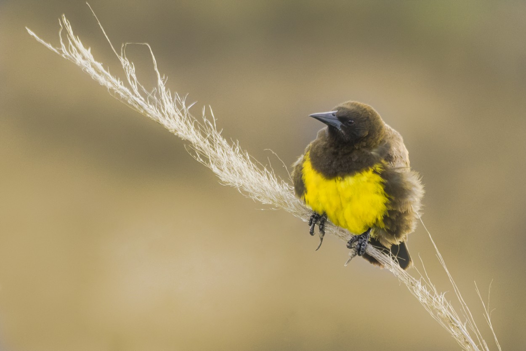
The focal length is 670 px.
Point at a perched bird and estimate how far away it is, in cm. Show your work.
Location: (359, 180)
Edges: (328, 113), (402, 267)
Size in the image = sqrt((402 - 328)^2 + (267 - 113)^2) = 171 px
Physical size: about 13.5 cm
Distance from the camera = focal length * physical size / size in the image = 670 * 13.5 / 171 = 52.9 cm
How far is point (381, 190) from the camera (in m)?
0.52
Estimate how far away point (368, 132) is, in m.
0.52
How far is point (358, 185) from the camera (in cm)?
51.7
